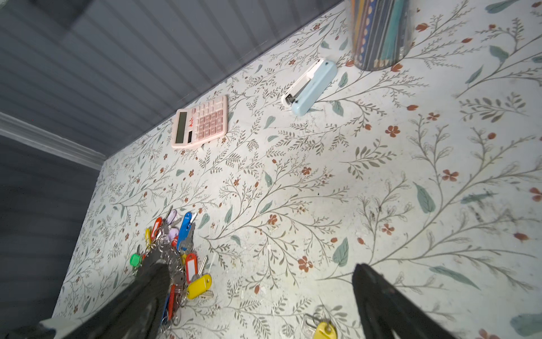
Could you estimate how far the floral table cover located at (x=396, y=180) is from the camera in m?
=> 0.237
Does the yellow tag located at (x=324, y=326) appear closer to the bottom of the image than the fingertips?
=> yes
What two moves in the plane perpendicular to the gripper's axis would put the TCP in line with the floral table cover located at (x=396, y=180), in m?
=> right: 0.172 and down: 0.035
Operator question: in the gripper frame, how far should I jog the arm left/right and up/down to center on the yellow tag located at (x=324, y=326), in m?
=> right: 0.074 and down: 0.163
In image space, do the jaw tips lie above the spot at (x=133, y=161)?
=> no
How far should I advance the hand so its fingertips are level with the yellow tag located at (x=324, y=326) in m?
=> 0.053
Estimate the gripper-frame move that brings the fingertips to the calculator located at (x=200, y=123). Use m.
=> left: 0.144, down: 0.036 and forward: 0.402
